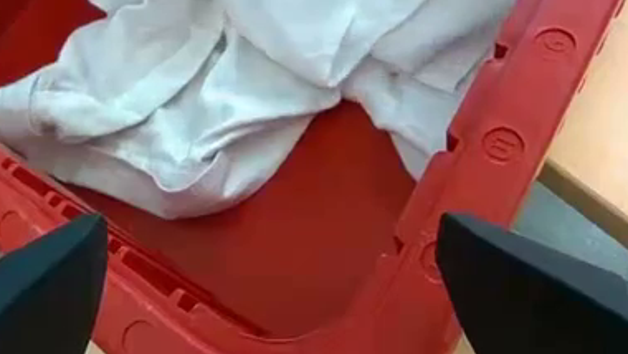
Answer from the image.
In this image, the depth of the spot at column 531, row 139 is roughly 162 mm.
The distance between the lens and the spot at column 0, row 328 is 62 mm.
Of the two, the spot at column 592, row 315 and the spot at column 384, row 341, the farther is the spot at column 384, row 341.
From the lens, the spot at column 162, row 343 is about 151 mm away.
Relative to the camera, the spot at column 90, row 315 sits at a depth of 93 mm.
